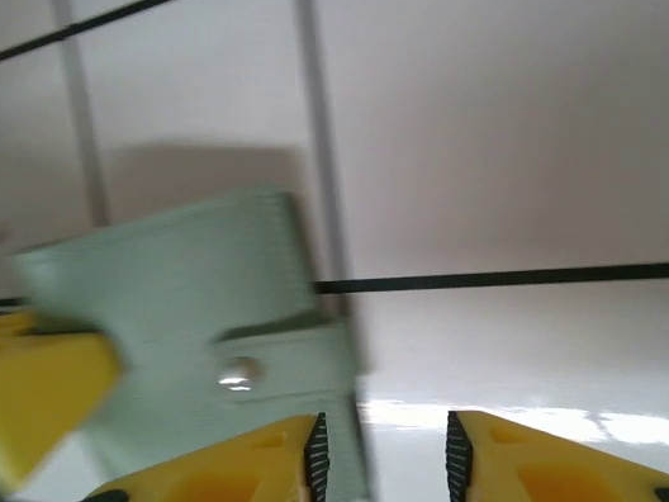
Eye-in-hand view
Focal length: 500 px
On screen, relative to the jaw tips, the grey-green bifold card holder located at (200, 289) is higher.
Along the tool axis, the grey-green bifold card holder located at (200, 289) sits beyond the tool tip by 64mm.
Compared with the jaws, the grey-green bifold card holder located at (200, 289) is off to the left.
